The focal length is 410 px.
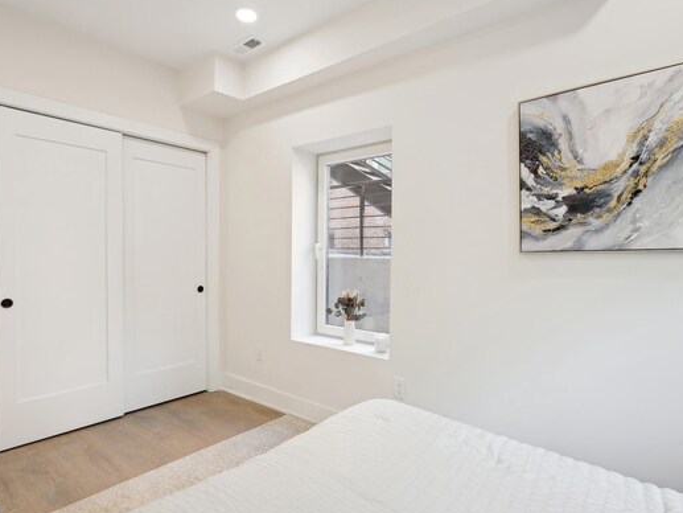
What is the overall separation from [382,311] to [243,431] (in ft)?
4.04

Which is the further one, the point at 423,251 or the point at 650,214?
the point at 423,251

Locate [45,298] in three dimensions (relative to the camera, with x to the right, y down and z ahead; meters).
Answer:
(-1.90, 0.27, 2.56)

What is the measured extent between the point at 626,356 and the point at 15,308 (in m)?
3.26

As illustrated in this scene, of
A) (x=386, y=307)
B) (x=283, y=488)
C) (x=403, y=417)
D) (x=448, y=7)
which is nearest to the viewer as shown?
(x=283, y=488)

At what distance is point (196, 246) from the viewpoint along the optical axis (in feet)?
11.1

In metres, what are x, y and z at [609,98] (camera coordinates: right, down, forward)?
(1.14, -0.67, 1.76)

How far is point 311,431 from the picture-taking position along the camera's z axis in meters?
1.50

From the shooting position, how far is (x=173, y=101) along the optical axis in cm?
320

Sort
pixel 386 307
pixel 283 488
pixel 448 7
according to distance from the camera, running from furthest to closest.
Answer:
pixel 386 307 → pixel 448 7 → pixel 283 488

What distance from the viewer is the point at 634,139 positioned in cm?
170

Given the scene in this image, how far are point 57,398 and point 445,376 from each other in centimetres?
246

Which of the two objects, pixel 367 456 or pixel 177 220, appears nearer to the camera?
pixel 367 456

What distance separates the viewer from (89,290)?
2763mm

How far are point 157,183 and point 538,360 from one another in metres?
2.86

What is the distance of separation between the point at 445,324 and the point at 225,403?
1.93 m

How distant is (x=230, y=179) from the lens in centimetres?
352

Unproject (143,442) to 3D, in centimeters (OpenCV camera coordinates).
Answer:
(-125, 116, 254)

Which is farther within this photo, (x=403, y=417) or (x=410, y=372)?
(x=410, y=372)

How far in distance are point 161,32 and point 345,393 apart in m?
2.68

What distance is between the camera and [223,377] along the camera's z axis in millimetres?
3565

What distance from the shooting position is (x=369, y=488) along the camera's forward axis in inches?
45.4

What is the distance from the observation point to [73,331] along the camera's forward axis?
269 cm
